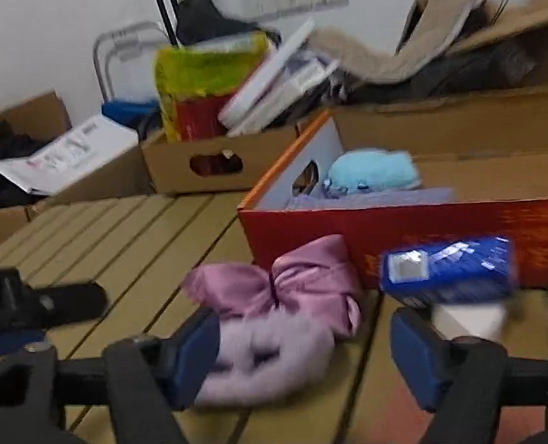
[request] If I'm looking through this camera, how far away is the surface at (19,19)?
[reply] About 132.7 cm from the camera.
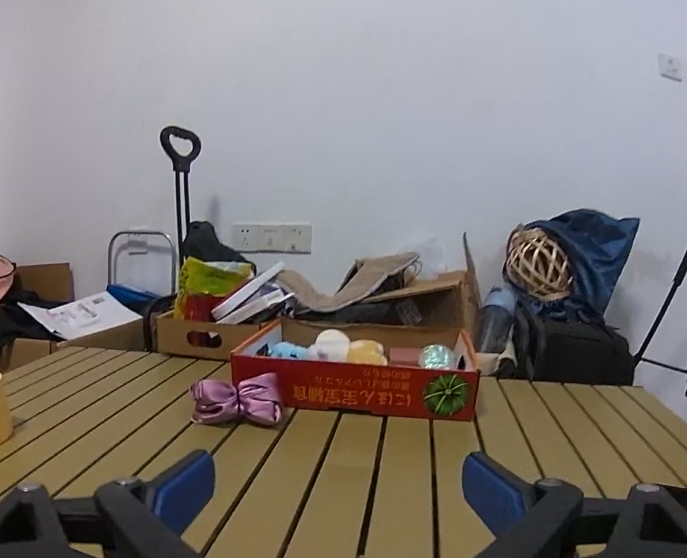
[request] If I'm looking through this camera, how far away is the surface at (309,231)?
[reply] About 136.1 cm from the camera.
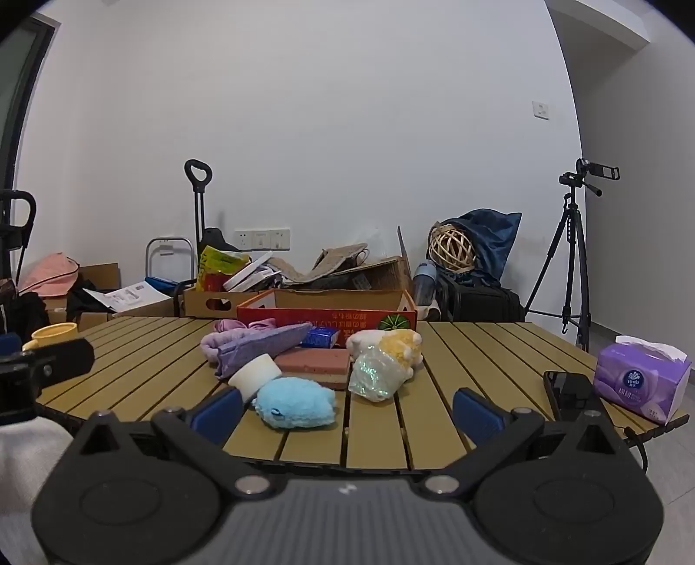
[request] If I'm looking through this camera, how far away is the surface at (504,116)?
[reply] About 114.5 cm from the camera.
